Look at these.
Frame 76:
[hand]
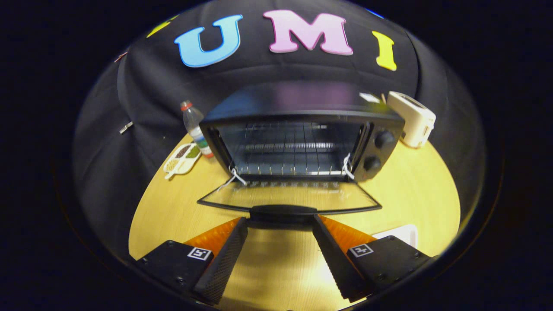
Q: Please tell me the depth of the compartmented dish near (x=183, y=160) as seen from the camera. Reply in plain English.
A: That's 40 centimetres.
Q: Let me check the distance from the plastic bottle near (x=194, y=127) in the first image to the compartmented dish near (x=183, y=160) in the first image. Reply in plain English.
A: Approximately 19 centimetres.
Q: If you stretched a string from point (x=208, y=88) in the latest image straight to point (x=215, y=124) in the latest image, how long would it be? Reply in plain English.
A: It comes to 47 centimetres.
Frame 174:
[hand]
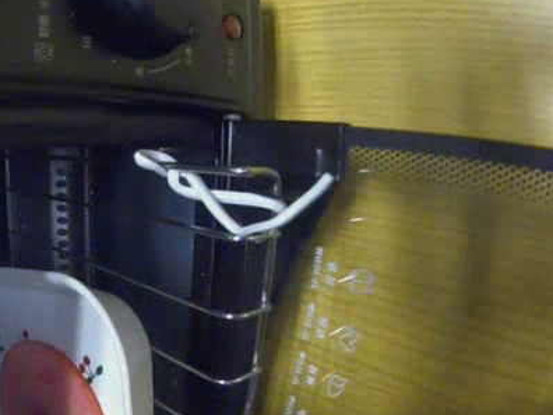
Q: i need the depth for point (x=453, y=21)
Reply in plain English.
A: It's 14 centimetres away.
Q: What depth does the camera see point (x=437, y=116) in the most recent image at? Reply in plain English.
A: I'd estimate 15 centimetres.
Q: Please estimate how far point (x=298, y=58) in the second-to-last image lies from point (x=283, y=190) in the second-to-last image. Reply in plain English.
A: 56 centimetres
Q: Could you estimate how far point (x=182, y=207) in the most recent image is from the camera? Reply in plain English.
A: Its depth is about 17 centimetres.
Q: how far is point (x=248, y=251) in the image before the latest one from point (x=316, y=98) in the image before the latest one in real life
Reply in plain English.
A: Straight line: 34 centimetres.
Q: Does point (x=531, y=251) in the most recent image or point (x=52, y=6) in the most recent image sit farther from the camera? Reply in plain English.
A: My answer is point (x=531, y=251) in the most recent image.
